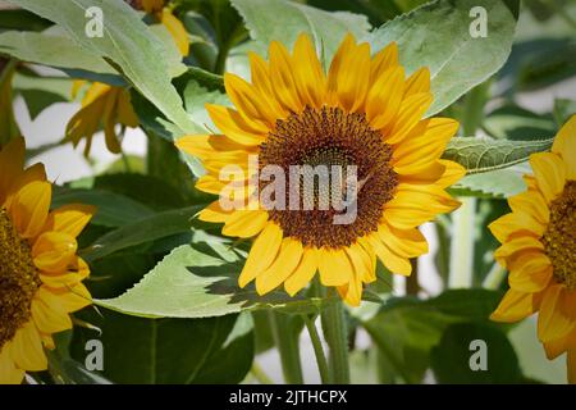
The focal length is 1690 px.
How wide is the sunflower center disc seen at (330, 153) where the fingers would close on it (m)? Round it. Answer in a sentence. A gripper closing on the sunflower center disc seen at (330, 153) needs an opening of about 0.07 m.
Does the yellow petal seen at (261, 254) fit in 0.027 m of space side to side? Yes.
